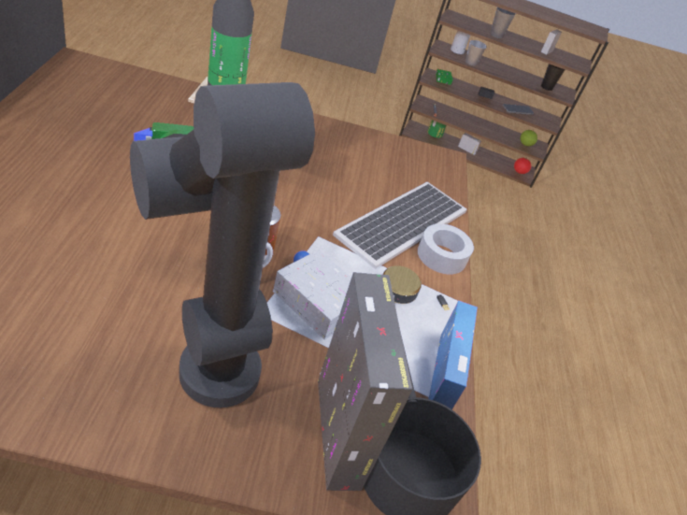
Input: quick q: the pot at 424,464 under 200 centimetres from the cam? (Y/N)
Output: Y
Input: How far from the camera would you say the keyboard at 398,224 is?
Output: ~144.4 centimetres
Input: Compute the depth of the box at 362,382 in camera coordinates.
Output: ~80.5 centimetres
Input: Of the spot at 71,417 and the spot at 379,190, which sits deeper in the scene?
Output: The spot at 379,190
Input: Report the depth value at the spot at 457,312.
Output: ~115.1 centimetres
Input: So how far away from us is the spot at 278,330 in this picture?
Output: ~115.9 centimetres
